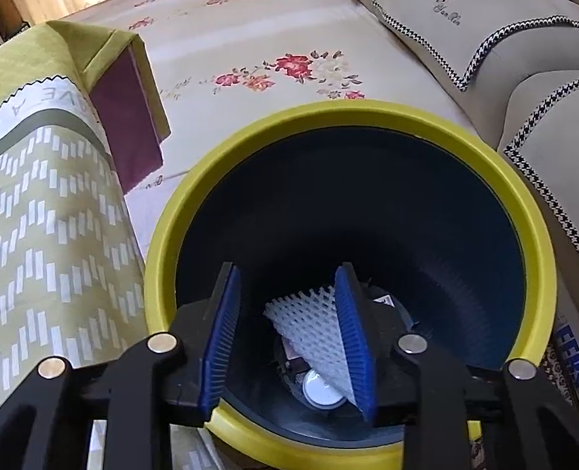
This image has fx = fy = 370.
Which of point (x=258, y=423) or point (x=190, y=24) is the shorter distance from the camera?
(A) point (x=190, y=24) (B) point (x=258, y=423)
B
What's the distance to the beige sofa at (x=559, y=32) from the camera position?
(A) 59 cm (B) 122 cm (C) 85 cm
A
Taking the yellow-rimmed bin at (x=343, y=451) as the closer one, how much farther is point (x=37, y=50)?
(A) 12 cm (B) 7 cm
A
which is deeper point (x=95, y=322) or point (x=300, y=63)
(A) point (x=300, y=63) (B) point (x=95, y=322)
A
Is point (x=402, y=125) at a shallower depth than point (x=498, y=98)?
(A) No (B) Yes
B
